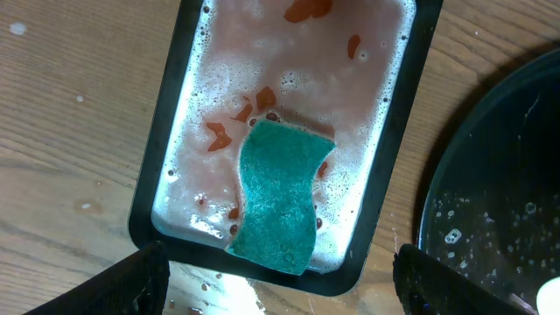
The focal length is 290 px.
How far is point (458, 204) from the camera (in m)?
0.263
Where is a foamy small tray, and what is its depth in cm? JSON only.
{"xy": [388, 166], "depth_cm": 24.2}
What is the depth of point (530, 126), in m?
0.260
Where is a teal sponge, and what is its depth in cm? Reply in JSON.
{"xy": [280, 197], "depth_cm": 22.9}
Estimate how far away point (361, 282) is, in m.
0.272
